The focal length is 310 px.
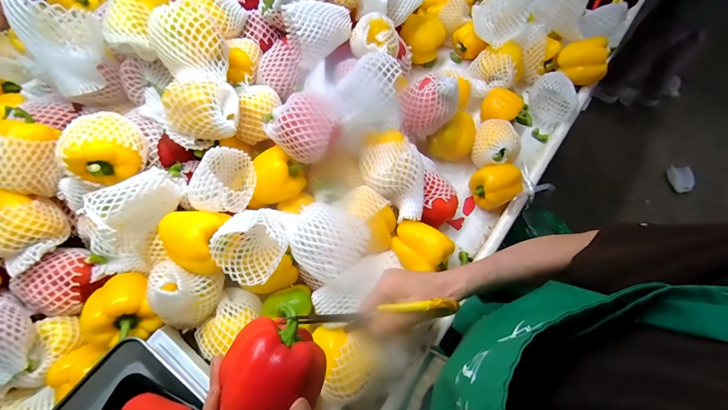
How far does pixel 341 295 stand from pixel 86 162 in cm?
38.8

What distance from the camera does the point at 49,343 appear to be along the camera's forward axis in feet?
1.368

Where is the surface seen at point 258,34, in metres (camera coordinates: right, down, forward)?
(-0.192, -0.312, 0.559)

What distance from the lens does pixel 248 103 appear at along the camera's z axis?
502 millimetres

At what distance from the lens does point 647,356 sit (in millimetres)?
180

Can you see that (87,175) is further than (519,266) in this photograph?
Yes

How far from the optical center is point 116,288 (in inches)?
17.35

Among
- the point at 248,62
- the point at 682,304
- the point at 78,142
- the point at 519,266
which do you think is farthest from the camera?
the point at 248,62

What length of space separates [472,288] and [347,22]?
48.8cm

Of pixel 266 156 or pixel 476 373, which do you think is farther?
pixel 266 156

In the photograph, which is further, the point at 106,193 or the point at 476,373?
the point at 106,193

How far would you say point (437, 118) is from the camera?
52.6cm

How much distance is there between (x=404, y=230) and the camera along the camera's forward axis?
0.500 m

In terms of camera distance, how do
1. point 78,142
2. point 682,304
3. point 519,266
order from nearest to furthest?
1. point 682,304
2. point 519,266
3. point 78,142

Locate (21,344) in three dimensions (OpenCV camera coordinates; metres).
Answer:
(-0.432, 0.176, 0.386)

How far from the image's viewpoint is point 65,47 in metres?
0.420

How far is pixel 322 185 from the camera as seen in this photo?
0.520 meters

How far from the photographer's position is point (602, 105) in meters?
2.176

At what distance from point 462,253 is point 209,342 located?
415 millimetres

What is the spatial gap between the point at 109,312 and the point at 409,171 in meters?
0.464

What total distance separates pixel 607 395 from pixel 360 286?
0.960 ft

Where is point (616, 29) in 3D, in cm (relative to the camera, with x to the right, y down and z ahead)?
(63.6, -44.0, 77.0)

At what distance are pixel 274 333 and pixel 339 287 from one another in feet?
0.597
